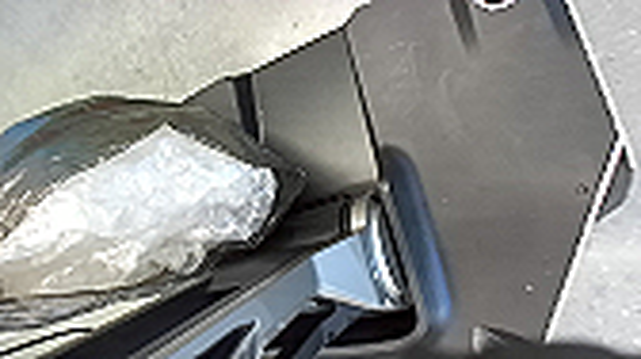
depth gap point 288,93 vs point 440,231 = 165 millimeters
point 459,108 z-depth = 378 millimeters
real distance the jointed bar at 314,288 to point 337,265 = 35 millimeters
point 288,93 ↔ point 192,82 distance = 450 millimeters
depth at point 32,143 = 278 millimeters
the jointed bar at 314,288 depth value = 258 millimeters
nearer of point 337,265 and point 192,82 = point 337,265
